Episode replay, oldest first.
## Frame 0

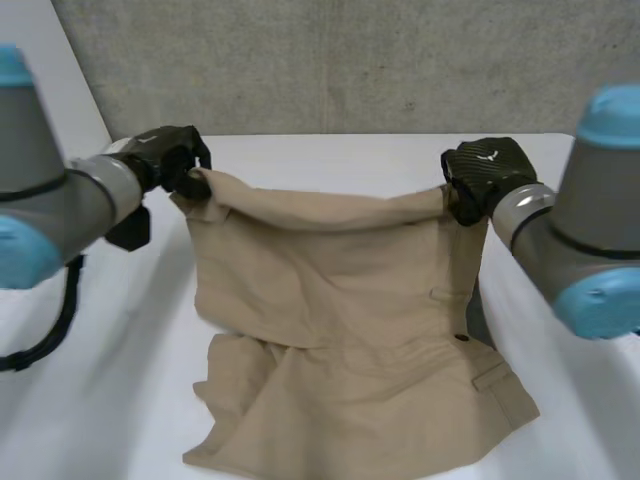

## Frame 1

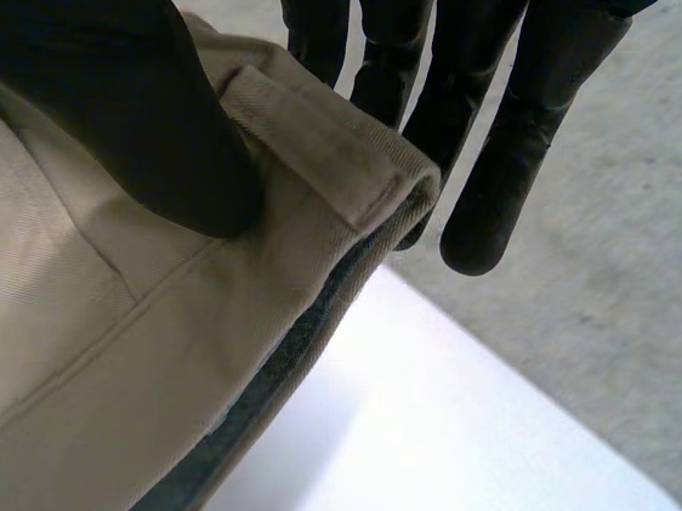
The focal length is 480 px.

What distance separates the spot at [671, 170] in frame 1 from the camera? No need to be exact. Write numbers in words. Fifty-two centimetres.
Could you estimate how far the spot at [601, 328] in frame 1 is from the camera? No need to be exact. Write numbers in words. Fifty-eight centimetres.
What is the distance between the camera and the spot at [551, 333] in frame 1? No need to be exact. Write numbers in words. Sixty centimetres.
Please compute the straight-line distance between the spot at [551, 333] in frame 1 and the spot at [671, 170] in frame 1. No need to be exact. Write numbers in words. Twenty-two centimetres.
